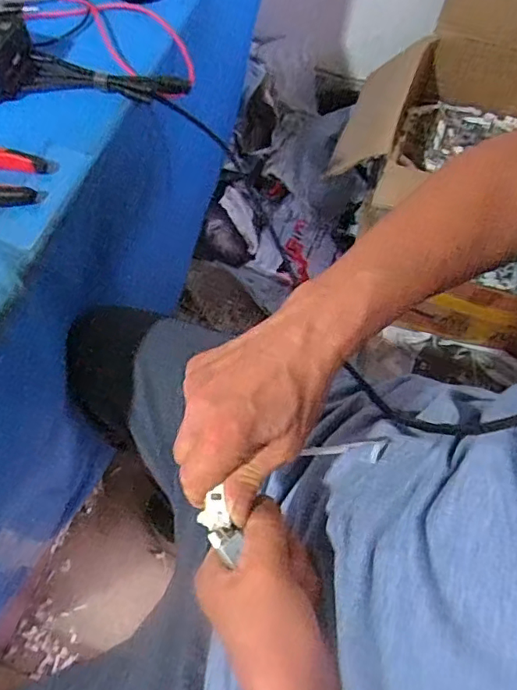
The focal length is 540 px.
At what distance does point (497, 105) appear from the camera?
0.96 m

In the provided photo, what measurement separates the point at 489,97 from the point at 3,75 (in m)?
0.81

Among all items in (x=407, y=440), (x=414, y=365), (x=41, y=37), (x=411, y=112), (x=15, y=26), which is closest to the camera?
(x=407, y=440)

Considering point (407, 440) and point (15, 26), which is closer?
point (407, 440)

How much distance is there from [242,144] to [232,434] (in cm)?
84.5

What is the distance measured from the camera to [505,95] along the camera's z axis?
93.7cm

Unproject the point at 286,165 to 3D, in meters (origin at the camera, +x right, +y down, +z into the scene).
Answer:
(0.056, -0.364, 1.071)

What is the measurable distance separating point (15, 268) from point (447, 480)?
1.148 ft

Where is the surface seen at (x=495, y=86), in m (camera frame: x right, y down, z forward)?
(0.410, -0.450, 0.924)

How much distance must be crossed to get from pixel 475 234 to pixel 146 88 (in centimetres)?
35.7

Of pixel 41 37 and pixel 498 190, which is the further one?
pixel 41 37

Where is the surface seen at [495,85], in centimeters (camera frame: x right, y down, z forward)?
(41.0, -45.1, 92.4)

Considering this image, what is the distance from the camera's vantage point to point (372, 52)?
1.09m

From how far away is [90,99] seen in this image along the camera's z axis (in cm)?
51.5

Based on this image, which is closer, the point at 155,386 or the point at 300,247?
the point at 155,386

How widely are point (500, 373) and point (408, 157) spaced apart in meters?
0.47

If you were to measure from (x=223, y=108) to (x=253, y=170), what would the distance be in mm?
150

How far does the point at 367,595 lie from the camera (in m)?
0.30

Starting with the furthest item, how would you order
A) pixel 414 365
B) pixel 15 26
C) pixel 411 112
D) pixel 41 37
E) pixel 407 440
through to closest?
pixel 414 365
pixel 411 112
pixel 41 37
pixel 15 26
pixel 407 440

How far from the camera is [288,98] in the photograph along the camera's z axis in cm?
99.8

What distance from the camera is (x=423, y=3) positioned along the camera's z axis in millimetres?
966

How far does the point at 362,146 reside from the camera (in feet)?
3.40

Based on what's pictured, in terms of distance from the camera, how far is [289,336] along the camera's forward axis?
0.32 meters
